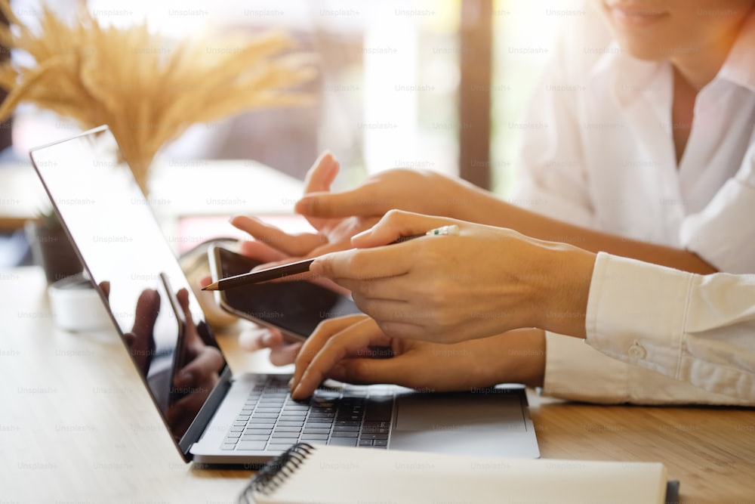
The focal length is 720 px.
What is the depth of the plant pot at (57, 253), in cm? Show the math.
Endpoints: (32, 221), (61, 279)
Actual size ≈ 11.7 cm
Size in the image = √((61 − 32)² + (279 − 221)²) = 65 px
Depth = focal length × actual size ÷ size in the image = 720 × 11.7 ÷ 65 = 129.6 cm
